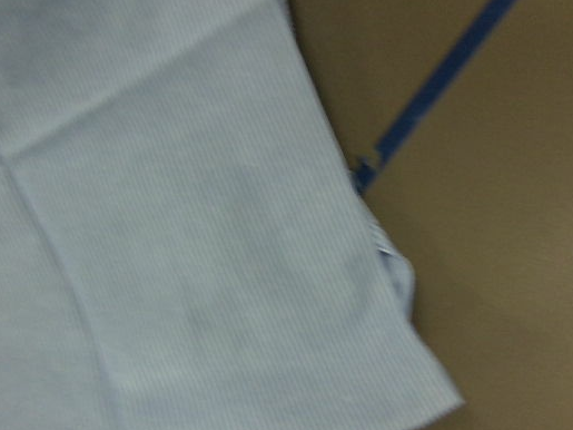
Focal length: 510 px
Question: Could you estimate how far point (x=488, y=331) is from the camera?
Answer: 10.1in

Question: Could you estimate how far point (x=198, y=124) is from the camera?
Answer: 9.9in

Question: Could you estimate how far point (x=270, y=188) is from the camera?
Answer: 9.9in

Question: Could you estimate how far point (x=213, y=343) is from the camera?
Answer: 10.1in

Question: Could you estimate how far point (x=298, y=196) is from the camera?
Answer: 9.8in

